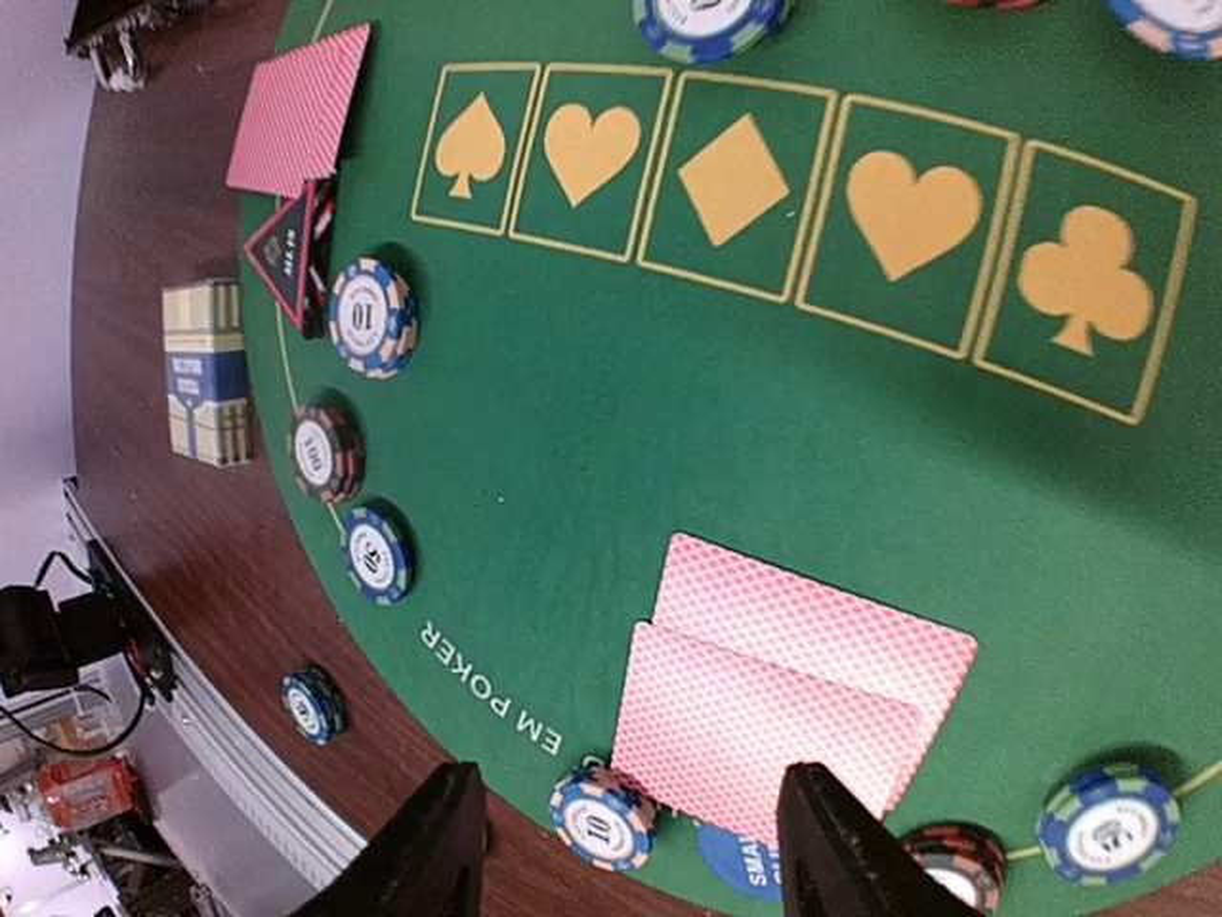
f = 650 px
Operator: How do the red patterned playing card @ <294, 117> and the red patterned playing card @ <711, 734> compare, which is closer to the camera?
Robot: red patterned playing card @ <711, 734>
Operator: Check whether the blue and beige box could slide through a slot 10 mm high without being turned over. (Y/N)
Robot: N
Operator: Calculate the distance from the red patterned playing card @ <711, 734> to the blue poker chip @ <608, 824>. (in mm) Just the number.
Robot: 53
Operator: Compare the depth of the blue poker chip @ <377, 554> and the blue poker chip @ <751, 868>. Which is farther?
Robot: blue poker chip @ <377, 554>
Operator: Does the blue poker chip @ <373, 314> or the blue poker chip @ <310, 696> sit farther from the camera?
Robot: blue poker chip @ <310, 696>
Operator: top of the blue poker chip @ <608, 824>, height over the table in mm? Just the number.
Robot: 16
